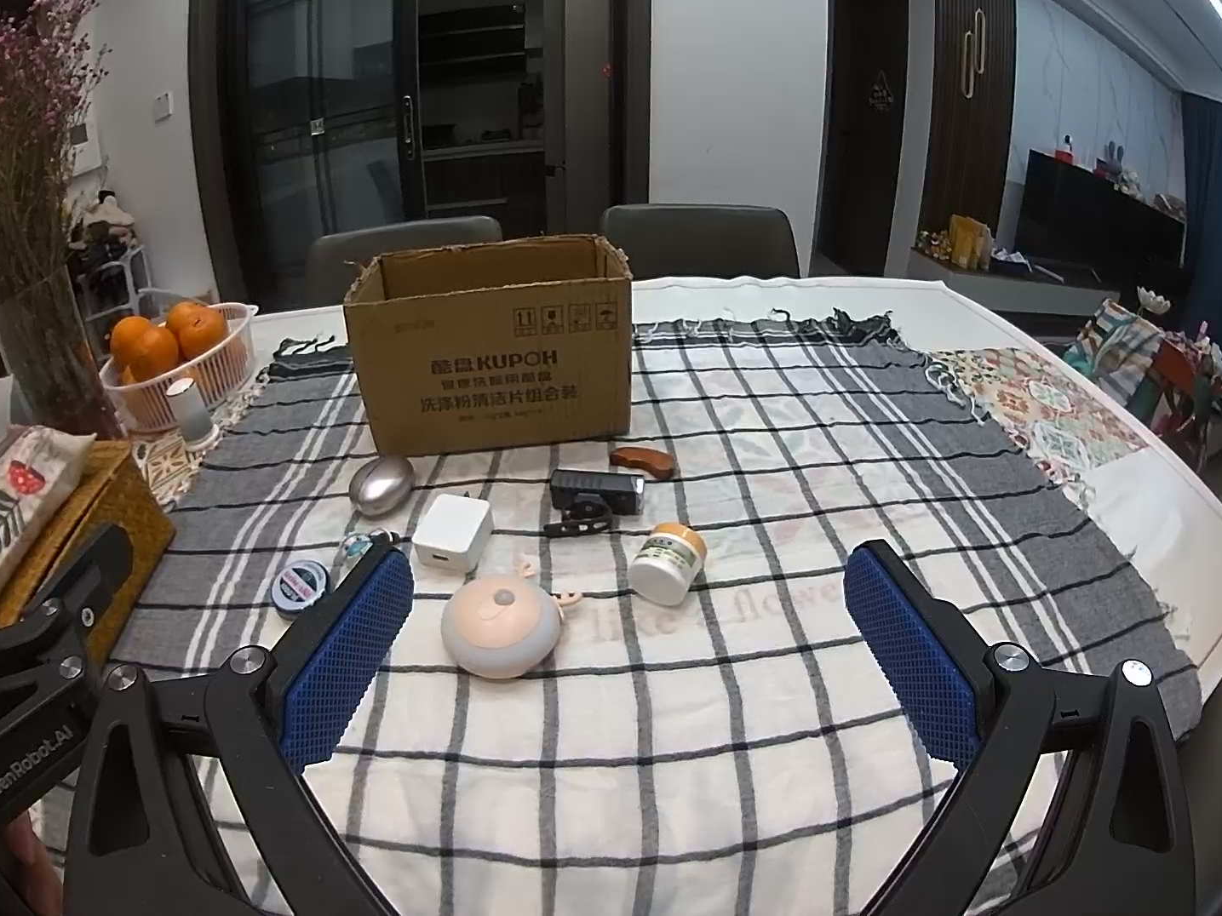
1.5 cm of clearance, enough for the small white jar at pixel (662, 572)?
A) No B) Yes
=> A
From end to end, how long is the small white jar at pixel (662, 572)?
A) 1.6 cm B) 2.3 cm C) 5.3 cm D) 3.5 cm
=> C
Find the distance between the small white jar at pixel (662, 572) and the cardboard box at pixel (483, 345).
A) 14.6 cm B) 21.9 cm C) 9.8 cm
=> B
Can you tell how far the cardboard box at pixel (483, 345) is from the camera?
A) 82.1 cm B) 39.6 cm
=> B
